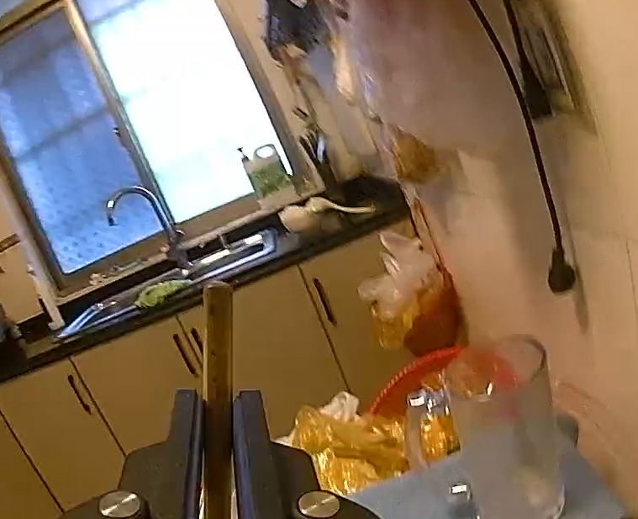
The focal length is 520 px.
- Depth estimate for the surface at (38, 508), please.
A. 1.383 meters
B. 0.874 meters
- A.
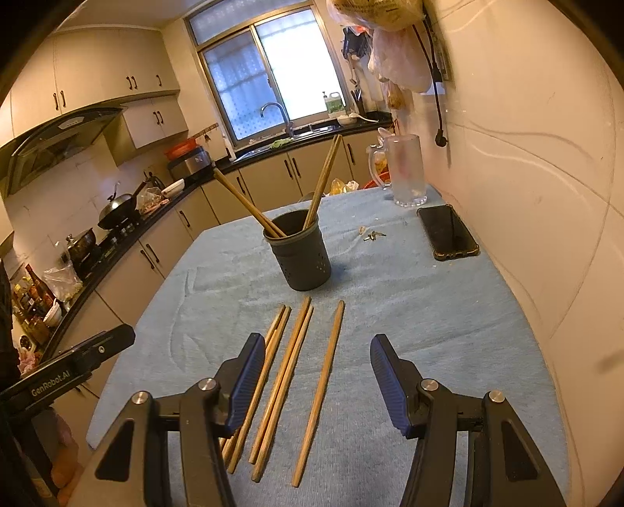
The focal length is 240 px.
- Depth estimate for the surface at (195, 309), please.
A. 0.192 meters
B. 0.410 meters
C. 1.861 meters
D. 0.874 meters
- B.
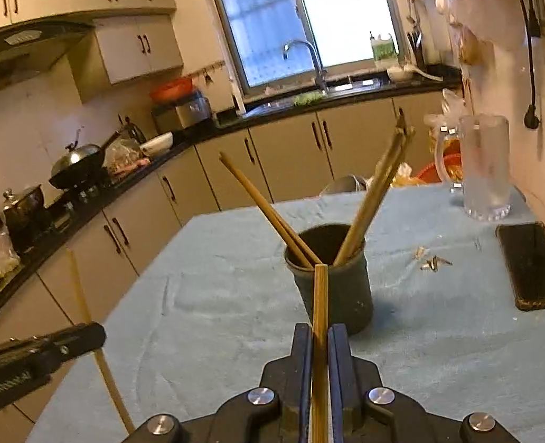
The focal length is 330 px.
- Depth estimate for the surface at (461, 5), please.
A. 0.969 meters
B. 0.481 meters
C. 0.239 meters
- B.
